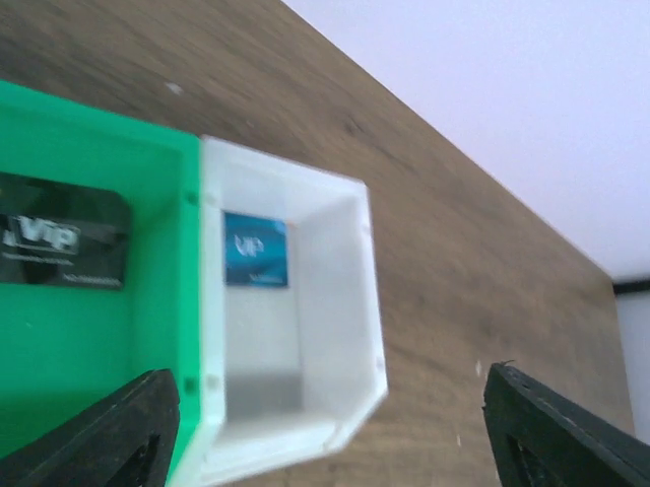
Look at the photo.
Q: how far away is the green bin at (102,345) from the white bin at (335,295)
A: 147 mm
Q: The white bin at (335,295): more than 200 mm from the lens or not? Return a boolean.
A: true
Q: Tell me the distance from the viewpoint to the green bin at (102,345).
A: 222 mm
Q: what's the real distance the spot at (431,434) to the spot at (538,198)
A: 428 mm
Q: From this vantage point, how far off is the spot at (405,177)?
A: 452 mm
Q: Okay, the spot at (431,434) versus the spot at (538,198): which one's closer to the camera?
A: the spot at (431,434)
